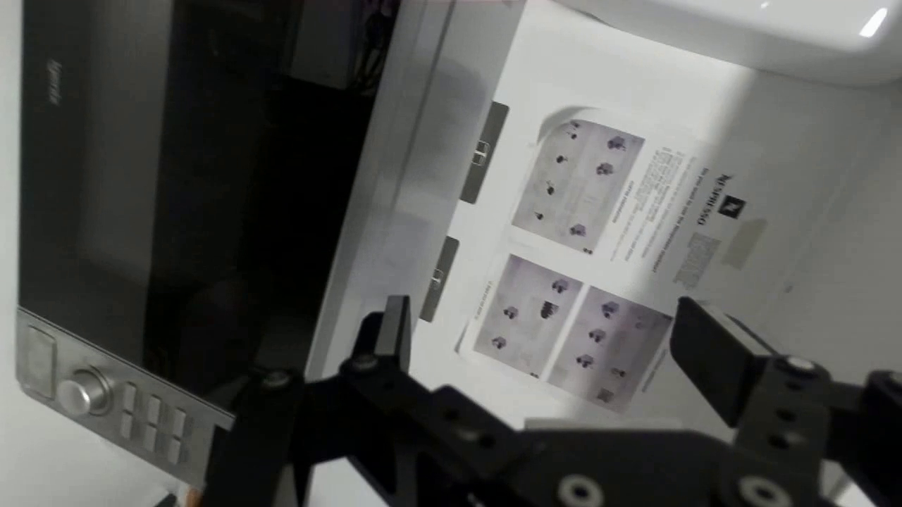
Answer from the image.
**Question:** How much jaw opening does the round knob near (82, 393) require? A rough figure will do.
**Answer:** Approx. 4 centimeters.

